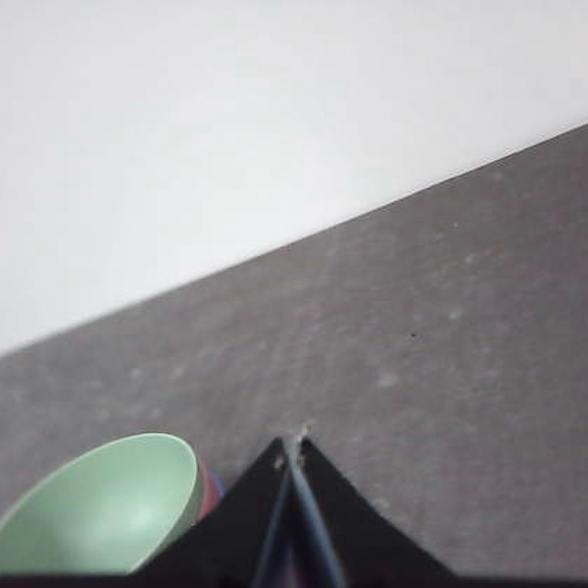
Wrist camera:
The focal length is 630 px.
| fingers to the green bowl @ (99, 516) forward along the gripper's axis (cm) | 27 |
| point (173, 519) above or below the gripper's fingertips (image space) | below |
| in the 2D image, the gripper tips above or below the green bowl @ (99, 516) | above |
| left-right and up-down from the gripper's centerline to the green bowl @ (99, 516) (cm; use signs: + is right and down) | -14, 22 |
